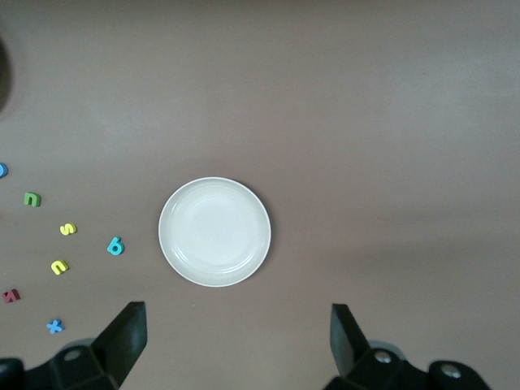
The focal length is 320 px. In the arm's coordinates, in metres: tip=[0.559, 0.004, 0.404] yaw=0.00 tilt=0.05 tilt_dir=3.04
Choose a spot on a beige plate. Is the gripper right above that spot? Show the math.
Beige plate: at (214, 231)
Where the gripper would land: (264, 206)
Gap right in the picture ~ -0.091 m
Gap up in the picture ~ -0.050 m
Picture right, in the arm's axes = (cos(yaw), sin(yaw)) = (cos(0.00), sin(0.00)) = (1.000, 0.000)
Picture up, in the arm's axes = (-sin(yaw), cos(yaw)) = (0.000, 1.000)
Move = gap right * picture right + gap up * picture up = -0.091 * (1.000, 0.000) + (-0.050) * (0.000, 1.000) = (-0.091, -0.050) m
New position = tip + move = (0.559, 0.004) + (-0.091, -0.050) = (0.468, -0.046) m
Length of the move = sqrt((-0.091)**2 + (-0.050)**2) = 0.104 m
Lined up (within 0.02 m)? 0.104 >= 0.02, so no
